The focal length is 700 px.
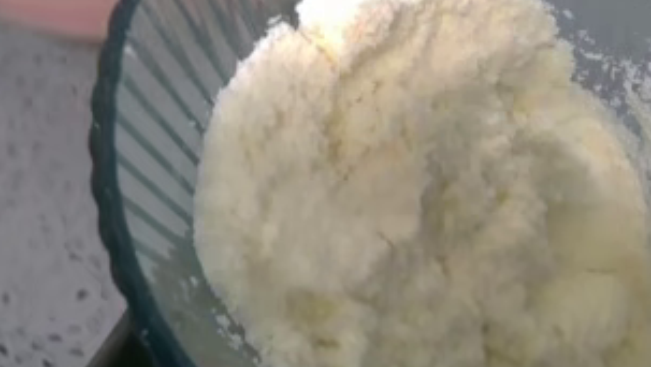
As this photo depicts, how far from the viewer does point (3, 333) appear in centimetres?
20.7

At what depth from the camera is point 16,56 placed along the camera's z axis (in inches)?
9.62

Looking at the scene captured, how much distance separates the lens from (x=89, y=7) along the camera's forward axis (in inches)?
7.40

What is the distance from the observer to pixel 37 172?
0.23 metres

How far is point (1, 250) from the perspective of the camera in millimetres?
217

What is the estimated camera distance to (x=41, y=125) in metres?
0.23

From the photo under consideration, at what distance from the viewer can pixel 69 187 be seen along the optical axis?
0.23 m

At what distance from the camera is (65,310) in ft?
0.69

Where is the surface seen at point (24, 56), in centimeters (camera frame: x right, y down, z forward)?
(-9.4, -4.0, 24.4)

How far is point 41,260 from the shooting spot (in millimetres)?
215
